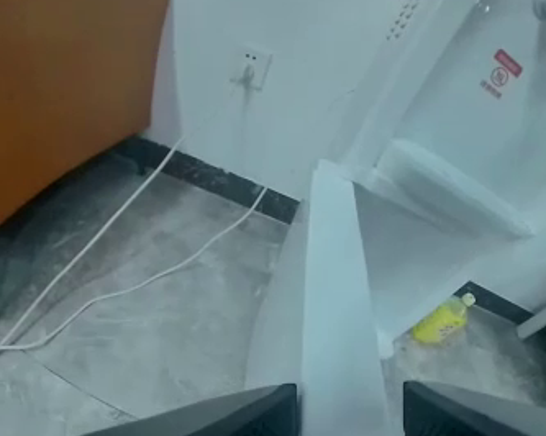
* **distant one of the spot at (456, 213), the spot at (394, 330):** spot at (394, 330)
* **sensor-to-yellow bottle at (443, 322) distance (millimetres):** 492
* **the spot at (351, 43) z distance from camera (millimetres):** 465
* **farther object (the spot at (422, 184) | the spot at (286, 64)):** spot at (286, 64)
